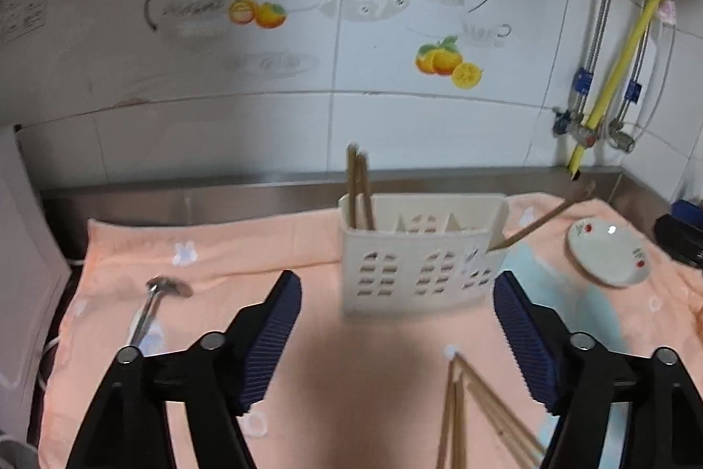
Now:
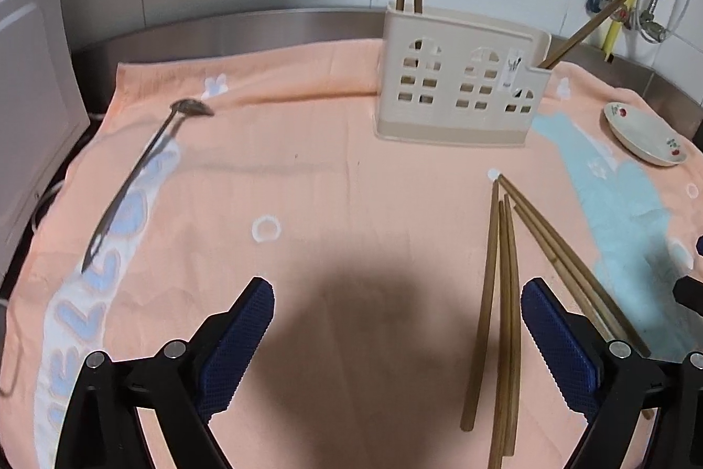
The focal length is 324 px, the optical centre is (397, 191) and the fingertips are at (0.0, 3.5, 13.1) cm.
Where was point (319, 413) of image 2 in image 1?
out of view
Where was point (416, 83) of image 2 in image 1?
[374, 283]
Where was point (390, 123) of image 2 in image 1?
[352, 311]
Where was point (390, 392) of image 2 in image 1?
out of view
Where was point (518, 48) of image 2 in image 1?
[474, 243]
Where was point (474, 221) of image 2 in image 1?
[430, 406]
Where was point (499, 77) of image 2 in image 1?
[455, 268]
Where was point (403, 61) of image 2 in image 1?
[360, 268]
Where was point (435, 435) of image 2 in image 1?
out of view
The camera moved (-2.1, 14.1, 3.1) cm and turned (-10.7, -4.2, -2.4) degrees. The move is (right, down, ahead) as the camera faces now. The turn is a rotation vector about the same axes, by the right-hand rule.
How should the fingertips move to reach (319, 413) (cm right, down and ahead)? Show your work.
In image 1: out of view, so can't triangulate
Depth ≈ 15.0 cm
Right of the camera ≈ -4.5 cm
Down from the camera ≈ 12.8 cm
Offset = (right, down, depth) − fingertips = (-4.5, 12.8, 15.0) − (0.0, 3.5, 13.1) = (-4.5, 9.3, 1.9) cm
Between the fingers? no
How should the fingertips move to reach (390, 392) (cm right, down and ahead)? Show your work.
In image 1: out of view, so can't triangulate
Depth ≈ 16.6 cm
Right of the camera ≈ -0.4 cm
Down from the camera ≈ 11.9 cm
Offset = (right, down, depth) − fingertips = (-0.4, 11.9, 16.6) − (0.0, 3.5, 13.1) = (-0.4, 8.4, 3.5) cm
Between the fingers? no
